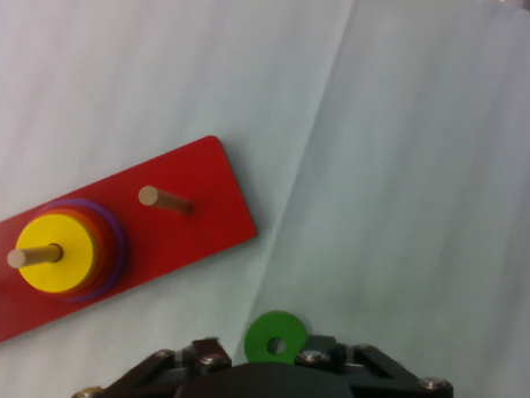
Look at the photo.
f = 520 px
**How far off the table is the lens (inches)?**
The camera is at 11.0 inches.

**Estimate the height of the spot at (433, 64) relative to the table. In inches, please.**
It's 0.0 inches up.

